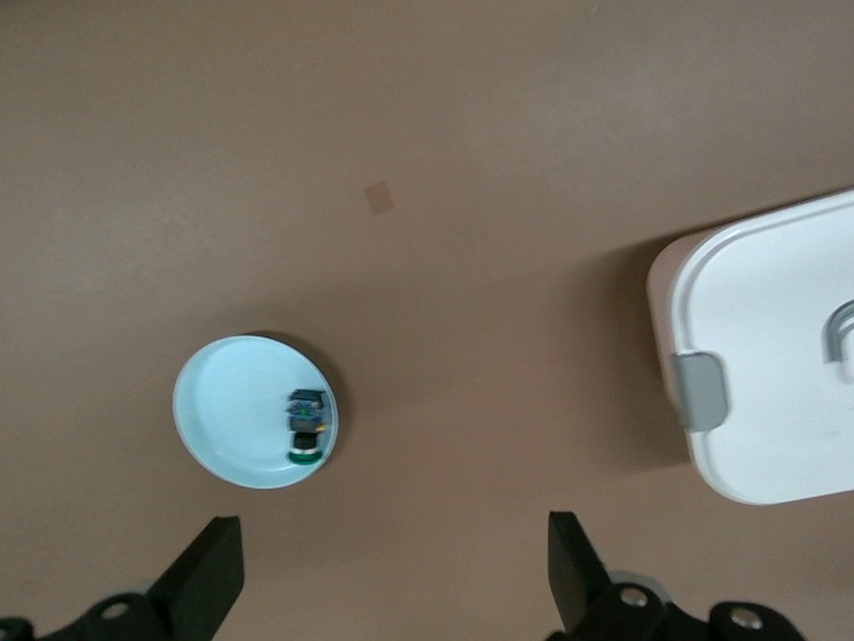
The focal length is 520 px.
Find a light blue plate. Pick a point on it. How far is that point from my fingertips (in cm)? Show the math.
Where the fingertips would meet: pixel (398, 522), depth ~ 16.4 cm
Light blue plate: pixel (235, 386), depth ~ 58.6 cm
Ahead = object depth - fingertip depth = 58.6 - 16.4 = 42.2 cm
Right of the fingertips ~ -21.2 cm
Down from the fingertips ~ 0.6 cm
Distance = sqrt(ahead**2 + right**2 + down**2) = sqrt(42.2**2 + (-21.2)**2 + 0.6**2) = 47.2 cm
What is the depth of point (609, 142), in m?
0.50
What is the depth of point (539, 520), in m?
0.61
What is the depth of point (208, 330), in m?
0.57
